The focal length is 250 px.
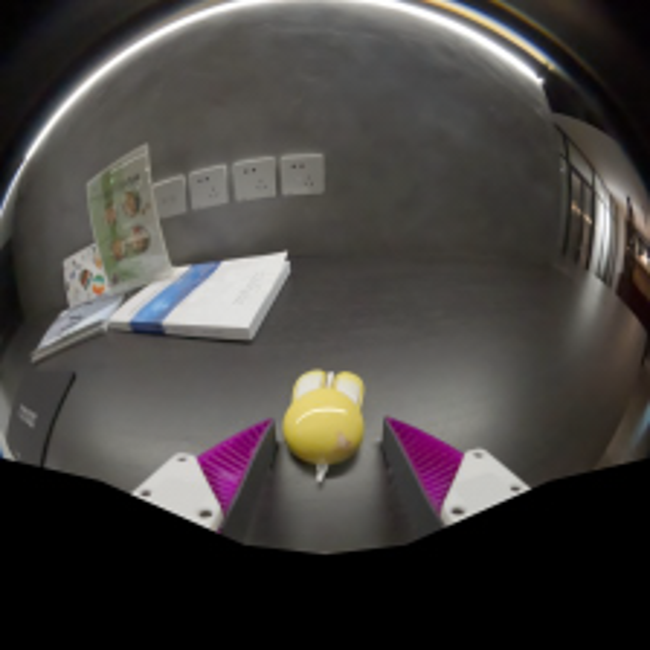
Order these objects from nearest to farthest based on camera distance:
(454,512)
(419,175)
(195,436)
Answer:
(454,512) → (195,436) → (419,175)

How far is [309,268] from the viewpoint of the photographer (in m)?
0.505

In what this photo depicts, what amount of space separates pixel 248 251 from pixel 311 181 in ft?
0.684

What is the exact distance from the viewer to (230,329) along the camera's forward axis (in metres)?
0.296

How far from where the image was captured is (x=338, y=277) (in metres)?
0.466

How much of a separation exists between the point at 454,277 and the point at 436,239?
16.0cm

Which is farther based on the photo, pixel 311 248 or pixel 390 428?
pixel 311 248

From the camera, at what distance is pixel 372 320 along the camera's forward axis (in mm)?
339

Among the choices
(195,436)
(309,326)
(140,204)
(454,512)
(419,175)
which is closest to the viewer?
(454,512)

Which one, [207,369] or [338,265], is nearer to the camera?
[207,369]

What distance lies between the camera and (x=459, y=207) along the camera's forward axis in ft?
1.742

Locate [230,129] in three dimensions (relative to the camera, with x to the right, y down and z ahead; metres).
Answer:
(-0.199, -0.411, 0.383)

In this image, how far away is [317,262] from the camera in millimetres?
534

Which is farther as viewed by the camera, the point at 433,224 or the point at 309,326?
the point at 433,224

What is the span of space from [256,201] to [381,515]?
0.556m

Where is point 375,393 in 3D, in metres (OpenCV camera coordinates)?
(0.048, 0.065, 0.232)

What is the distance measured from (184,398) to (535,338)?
0.478 meters

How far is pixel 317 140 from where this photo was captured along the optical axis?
0.427 metres

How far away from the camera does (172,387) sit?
0.775 feet

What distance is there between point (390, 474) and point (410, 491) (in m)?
0.083

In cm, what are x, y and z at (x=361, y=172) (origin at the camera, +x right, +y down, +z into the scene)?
(7.7, -32.8, 47.5)

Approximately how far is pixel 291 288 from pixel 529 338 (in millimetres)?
401

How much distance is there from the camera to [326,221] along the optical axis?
20.75 inches
